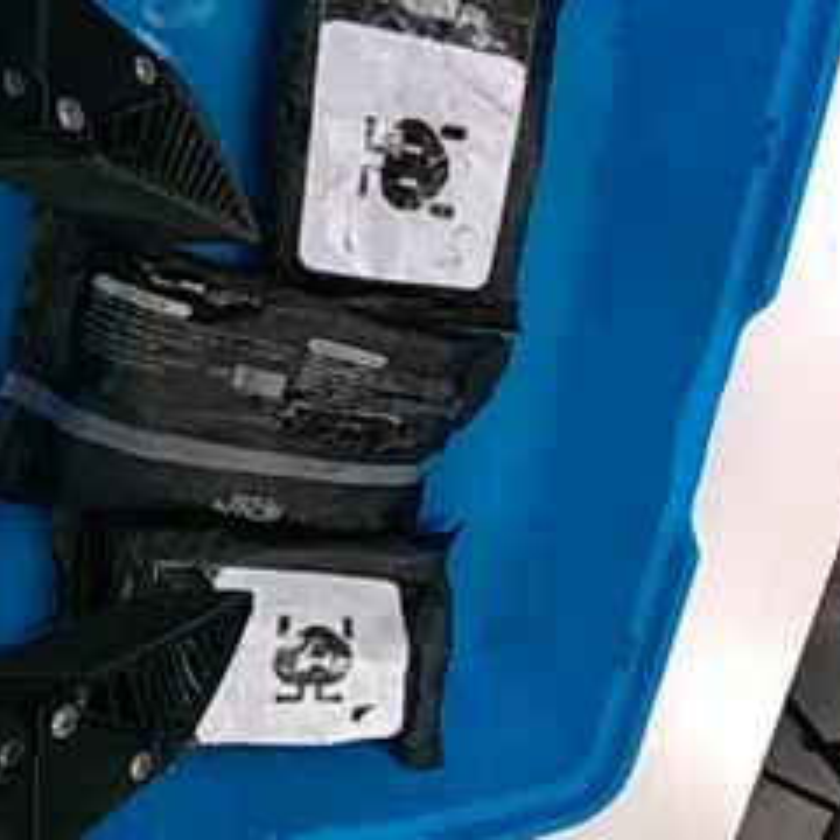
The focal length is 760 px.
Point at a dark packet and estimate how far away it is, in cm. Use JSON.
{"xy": [218, 393], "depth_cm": 20.6}
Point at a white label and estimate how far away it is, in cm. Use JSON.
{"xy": [418, 99], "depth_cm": 21.0}
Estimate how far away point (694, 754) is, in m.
0.44
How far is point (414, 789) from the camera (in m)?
0.27
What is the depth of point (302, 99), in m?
0.20
